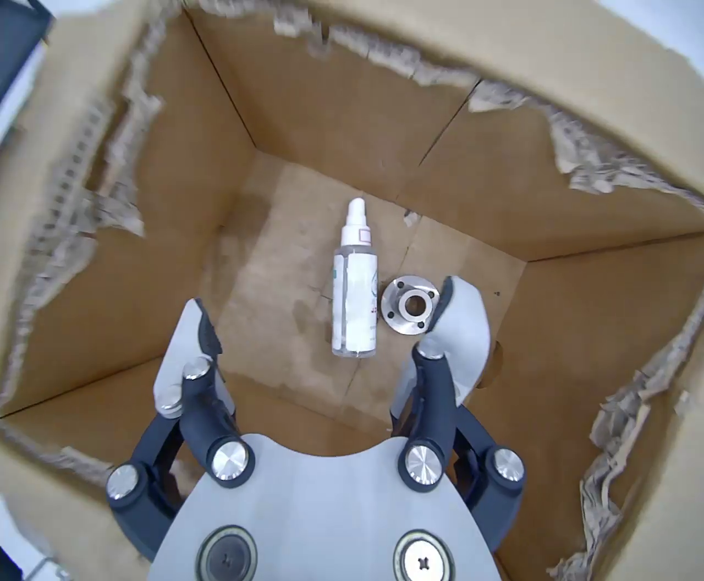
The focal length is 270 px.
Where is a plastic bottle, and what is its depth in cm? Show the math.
Position in the image: (355, 279)
Opposite edges: (354, 356), (356, 198)
Size in pixels = √((356 − 354)² + (356 − 198)²) = 158 px
Actual size ≈ 14.1 cm
Distance from the camera = focal length × actual size ÷ size in pixels = 270 × 14.1 ÷ 158 = 24.1 cm
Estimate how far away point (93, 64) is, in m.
0.108
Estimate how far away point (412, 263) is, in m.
0.257
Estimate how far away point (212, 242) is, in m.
0.244
